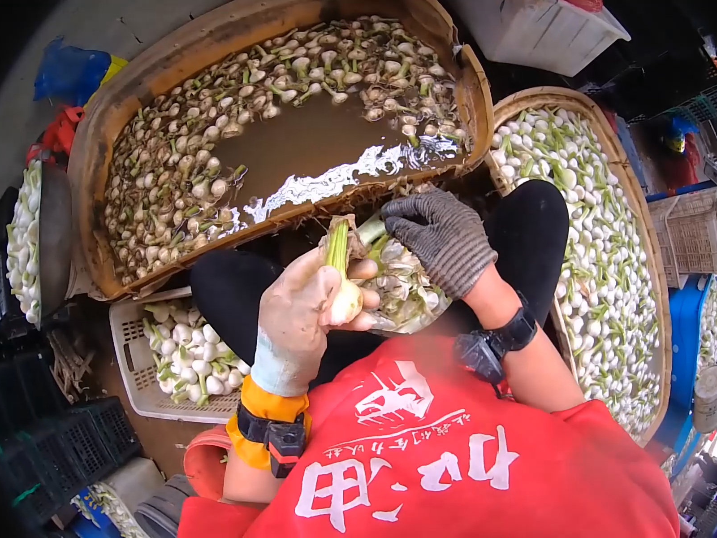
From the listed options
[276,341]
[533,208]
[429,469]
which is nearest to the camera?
[429,469]

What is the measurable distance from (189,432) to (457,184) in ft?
4.377

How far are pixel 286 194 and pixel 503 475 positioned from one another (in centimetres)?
64.1

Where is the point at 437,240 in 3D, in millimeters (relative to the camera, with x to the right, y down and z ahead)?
(76, -28, 257)

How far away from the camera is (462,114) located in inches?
22.81

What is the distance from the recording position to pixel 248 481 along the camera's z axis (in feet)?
0.718

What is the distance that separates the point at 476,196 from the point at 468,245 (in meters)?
0.683

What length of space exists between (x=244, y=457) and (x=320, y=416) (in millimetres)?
101

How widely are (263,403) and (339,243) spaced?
164mm

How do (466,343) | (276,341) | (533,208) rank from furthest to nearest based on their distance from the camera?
(533,208) > (466,343) > (276,341)

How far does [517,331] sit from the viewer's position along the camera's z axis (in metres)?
0.232

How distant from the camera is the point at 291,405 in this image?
0.790 ft

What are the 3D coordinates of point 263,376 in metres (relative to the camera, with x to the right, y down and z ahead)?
(-0.085, 0.094, 0.223)

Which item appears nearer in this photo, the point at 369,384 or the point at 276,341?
the point at 276,341

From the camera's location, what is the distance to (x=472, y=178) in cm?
83.1

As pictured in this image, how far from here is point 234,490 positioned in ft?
0.723

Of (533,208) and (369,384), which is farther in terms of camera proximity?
(533,208)

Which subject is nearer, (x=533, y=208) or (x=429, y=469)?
(x=429, y=469)

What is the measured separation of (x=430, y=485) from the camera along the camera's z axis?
149 mm

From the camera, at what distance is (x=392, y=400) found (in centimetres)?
26.9

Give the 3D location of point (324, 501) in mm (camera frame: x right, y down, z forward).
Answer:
(-26, 157, 138)

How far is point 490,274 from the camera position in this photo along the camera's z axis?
0.247 meters

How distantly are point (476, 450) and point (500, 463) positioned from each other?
0.078ft
